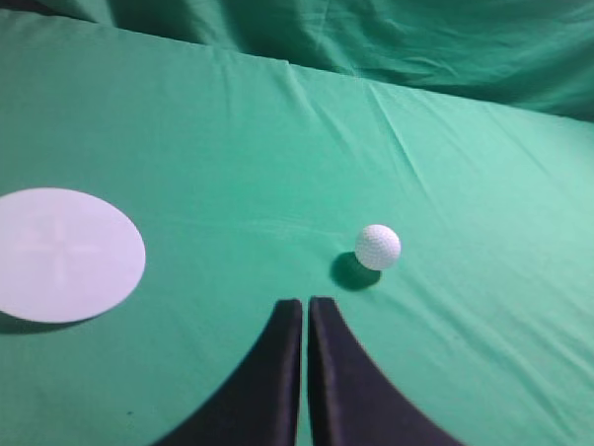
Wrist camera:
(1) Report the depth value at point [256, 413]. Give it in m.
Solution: 0.073 metres.
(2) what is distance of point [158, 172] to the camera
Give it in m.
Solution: About 0.451 metres from the camera.
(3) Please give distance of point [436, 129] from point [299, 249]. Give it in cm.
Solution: 36.2 centimetres or so.
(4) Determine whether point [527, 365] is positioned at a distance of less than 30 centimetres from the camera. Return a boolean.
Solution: False
